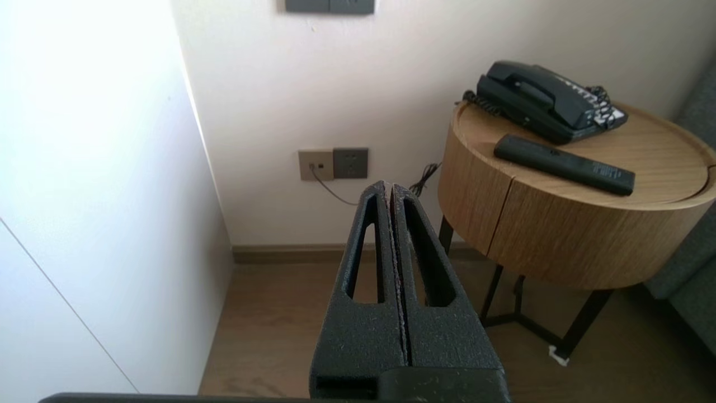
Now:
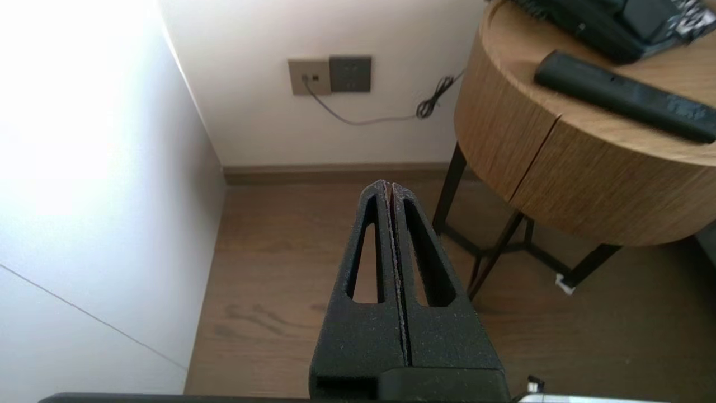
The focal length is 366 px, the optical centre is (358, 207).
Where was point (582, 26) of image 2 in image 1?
[527, 118]
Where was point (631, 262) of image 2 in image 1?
[620, 334]
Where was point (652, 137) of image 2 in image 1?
[586, 192]
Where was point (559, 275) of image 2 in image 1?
[552, 347]
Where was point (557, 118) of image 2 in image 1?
[512, 179]
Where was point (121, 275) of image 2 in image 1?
[141, 327]
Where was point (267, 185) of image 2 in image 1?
[272, 264]
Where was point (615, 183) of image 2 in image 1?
[564, 228]
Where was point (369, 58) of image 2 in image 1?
[366, 150]
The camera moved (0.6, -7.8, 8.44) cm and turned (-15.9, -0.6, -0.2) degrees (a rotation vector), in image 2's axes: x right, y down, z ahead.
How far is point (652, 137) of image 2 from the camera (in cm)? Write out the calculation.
In image 1: (586, 192)
Lens distortion: small
Corrected for the turn = (586, 192) rotated by (15.9, 0.6, 0.2) degrees = (604, 87)
Shift in y = 87 − 137 = -50 px
Pixels from centre = 87 − 207 = -120 px
Depth = (focal length × move down − pixels from centre × move ahead) / shift = (366 × (-7.8) − (-120) × 8.44) / (-50) = (-2854.8 − (-1012.8)) / (-50) = -1842 / (-50) = 36.8 cm
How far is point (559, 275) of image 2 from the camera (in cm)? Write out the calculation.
In image 1: (552, 347)
Lens distortion: small
Corrected for the turn = (552, 347) rotated by (15.9, 0.6, 0.2) degrees = (544, 240)
Shift in y = 240 − 275 = -35 px
Pixels from centre = 240 − 207 = 33 px
Depth = (focal length × move down − pixels from centre × move ahead) / shift = (366 × (-7.8) − 33 × 8.44) / (-35) = (-2854.8 − 278.52) / (-35) = -3133.32 / (-35) = 89.5 cm
